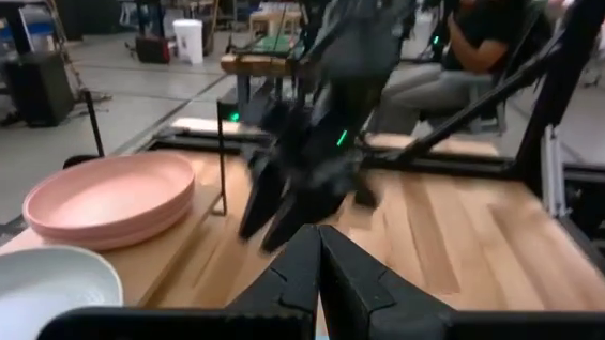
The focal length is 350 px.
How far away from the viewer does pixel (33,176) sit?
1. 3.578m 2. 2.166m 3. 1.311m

2

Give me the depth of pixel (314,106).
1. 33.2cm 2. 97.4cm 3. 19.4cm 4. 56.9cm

1

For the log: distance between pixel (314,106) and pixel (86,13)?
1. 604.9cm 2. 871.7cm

1

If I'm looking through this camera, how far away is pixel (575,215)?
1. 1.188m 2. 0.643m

2

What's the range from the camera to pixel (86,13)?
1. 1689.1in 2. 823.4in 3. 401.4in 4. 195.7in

4

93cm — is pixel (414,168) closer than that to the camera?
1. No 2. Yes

2

